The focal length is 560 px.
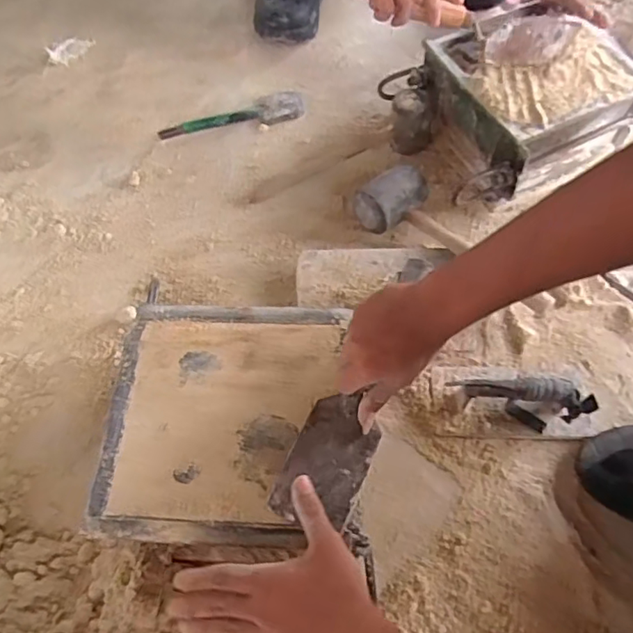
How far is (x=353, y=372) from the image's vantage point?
49.5 cm

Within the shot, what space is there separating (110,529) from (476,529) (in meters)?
0.376

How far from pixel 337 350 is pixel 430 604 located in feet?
0.903

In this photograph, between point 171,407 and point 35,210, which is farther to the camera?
point 35,210

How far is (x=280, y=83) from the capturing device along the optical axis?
92.5 centimetres

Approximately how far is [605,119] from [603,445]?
1.487ft

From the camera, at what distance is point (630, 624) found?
0.552 meters

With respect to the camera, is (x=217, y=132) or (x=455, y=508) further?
(x=217, y=132)

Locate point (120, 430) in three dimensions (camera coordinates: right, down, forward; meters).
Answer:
(-0.188, 0.109, 0.533)

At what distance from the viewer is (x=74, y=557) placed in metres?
0.589

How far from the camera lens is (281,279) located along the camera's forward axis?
75.0 cm

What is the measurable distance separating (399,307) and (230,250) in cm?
37.8

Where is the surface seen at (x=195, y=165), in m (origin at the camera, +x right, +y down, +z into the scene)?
(-0.188, -0.234, 0.861)

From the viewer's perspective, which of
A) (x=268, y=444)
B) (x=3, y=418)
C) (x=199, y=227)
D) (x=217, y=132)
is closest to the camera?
(x=268, y=444)

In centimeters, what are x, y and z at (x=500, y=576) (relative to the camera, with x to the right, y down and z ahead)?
(19.2, 27.1, 58.1)

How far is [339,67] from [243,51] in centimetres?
17.3

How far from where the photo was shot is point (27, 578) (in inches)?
22.38

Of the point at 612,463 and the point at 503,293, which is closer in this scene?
the point at 503,293

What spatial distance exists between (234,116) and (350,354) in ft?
1.819

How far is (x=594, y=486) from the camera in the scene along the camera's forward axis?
608 millimetres

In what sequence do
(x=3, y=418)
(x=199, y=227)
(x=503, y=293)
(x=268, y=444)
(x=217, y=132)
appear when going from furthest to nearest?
(x=217, y=132) → (x=199, y=227) → (x=3, y=418) → (x=268, y=444) → (x=503, y=293)

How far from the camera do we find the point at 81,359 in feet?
2.300

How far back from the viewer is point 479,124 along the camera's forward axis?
0.781 meters
